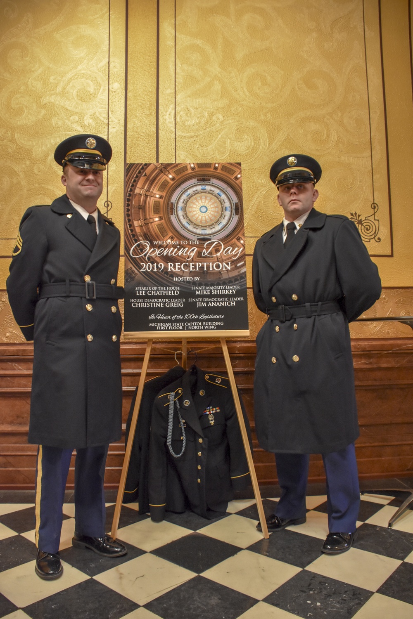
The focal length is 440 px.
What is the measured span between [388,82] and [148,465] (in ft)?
9.86

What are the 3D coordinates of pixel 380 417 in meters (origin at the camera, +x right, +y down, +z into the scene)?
(1.14, 0.70, 2.88)

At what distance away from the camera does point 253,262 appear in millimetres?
2422

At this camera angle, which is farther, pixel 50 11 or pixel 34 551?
pixel 50 11

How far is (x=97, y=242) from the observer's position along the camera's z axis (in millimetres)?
1988

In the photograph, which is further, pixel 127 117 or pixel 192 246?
pixel 127 117

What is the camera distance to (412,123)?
311 centimetres

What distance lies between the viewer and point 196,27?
3031mm

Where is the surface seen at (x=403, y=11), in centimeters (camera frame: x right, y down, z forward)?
(141, -213, 314)

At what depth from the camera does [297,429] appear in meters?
2.01

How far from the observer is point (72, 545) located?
81.3 inches

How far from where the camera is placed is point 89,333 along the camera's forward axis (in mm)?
1879

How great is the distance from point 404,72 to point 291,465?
9.17 ft

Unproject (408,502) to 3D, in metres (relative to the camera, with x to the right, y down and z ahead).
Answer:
(1.04, 0.99, 2.27)

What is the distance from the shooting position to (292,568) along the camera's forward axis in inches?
71.3

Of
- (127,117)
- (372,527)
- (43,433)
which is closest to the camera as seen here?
(43,433)

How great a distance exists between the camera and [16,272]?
1.89 m

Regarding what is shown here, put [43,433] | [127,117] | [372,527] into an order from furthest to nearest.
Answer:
[127,117] > [372,527] > [43,433]

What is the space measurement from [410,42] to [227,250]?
2254 mm

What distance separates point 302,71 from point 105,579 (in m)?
3.22

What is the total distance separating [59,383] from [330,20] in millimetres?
3055

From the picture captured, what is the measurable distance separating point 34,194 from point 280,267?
71.6 inches

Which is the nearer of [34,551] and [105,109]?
[34,551]
